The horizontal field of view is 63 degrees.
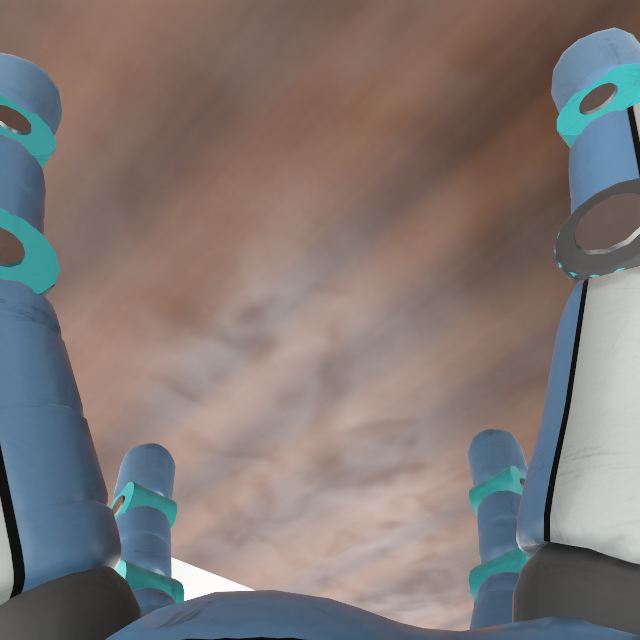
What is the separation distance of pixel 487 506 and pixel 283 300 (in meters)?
0.083

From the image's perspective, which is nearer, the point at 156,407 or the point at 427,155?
the point at 427,155

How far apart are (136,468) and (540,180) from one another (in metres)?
0.138

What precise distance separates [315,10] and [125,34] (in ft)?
0.144

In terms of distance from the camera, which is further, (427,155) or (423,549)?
(423,549)

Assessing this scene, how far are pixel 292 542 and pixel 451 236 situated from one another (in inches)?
6.81

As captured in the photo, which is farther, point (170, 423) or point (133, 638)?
point (170, 423)

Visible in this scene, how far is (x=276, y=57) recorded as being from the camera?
0.123 meters

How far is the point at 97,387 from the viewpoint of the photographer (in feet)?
0.608

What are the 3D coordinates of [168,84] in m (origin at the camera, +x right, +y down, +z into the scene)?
(-0.037, -0.057, 0.126)

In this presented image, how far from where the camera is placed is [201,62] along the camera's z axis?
4.84 inches

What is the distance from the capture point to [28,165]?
7.3cm

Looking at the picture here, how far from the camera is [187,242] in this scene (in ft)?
0.497

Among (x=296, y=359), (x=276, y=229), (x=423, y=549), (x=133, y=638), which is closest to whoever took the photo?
(x=133, y=638)

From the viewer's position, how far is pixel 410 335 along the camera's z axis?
0.575 feet

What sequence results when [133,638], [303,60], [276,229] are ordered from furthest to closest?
1. [276,229]
2. [303,60]
3. [133,638]

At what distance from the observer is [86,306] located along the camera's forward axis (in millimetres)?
164

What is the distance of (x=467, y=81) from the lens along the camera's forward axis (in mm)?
127

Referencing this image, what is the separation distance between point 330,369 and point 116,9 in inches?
4.76

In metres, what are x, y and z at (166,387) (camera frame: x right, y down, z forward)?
(-0.055, 0.024, 0.186)

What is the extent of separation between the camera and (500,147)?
5.41 inches

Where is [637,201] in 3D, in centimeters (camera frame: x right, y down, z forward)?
(3.7, -1.4, 6.0)
